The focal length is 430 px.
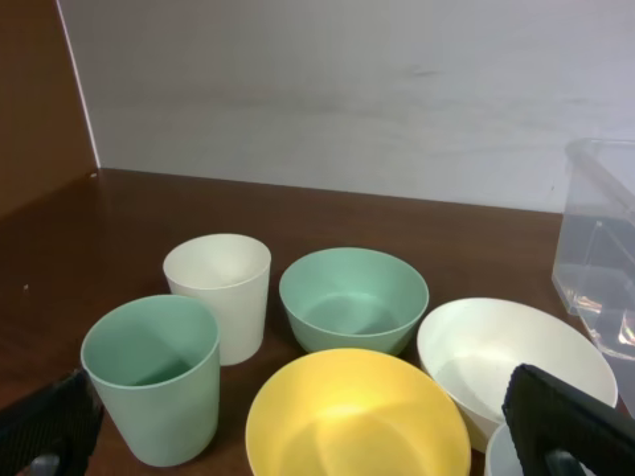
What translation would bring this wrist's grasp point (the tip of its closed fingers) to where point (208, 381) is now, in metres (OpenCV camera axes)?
(-0.058, 0.047, 0.145)

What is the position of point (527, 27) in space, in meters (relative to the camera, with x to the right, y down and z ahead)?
(0.242, -0.243, 0.498)

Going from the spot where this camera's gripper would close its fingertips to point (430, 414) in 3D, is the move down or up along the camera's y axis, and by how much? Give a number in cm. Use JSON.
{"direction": "down", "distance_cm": 7.4}

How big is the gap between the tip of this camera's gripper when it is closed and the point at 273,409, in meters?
0.18

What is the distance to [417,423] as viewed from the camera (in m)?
0.27

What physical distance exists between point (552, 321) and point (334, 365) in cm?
16.8

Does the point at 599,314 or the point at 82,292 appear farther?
the point at 82,292

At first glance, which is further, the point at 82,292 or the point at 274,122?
the point at 274,122

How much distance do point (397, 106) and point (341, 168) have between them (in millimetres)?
116

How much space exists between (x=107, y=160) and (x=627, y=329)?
73.8 cm

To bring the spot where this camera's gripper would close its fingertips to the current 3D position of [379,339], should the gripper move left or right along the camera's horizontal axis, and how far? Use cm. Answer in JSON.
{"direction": "right", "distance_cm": 4.6}

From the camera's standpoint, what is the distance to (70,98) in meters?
0.66

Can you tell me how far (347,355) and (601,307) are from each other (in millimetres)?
206

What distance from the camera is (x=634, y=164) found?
399 mm

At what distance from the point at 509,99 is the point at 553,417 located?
53.7 centimetres

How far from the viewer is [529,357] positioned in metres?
0.33

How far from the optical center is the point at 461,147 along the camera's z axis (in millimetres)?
574

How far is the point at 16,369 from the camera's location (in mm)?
328

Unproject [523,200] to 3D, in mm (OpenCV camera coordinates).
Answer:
(278, -51, 585)

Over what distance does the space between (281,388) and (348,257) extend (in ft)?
0.55

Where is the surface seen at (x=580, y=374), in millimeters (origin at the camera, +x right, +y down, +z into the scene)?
(179, 93, 294)

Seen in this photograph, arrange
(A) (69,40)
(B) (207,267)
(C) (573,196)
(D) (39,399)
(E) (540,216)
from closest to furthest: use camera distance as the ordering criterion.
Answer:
(D) (39,399), (B) (207,267), (C) (573,196), (E) (540,216), (A) (69,40)

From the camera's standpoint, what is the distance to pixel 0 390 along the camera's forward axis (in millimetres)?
310

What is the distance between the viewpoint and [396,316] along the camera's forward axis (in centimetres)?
37.8

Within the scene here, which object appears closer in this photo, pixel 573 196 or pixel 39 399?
pixel 39 399

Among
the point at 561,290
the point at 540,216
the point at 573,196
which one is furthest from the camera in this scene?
the point at 540,216

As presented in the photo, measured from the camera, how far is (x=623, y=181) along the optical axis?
1.332 ft
